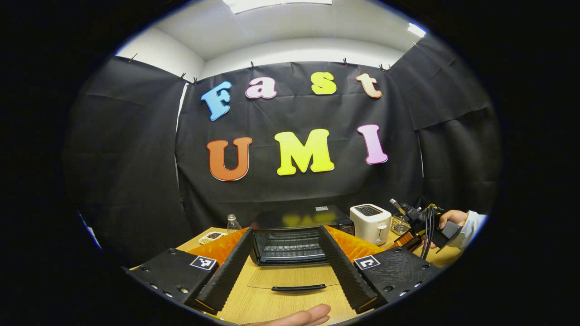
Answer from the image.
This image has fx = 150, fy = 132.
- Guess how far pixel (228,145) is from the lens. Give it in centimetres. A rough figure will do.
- Approx. 87 cm
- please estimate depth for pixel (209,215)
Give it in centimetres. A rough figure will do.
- Approx. 82 cm
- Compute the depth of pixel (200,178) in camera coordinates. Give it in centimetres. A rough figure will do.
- Approx. 83 cm
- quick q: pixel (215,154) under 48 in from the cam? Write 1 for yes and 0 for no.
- 1
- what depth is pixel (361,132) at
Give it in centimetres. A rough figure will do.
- Approx. 83 cm
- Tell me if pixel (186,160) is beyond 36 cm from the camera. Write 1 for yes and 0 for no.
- 1
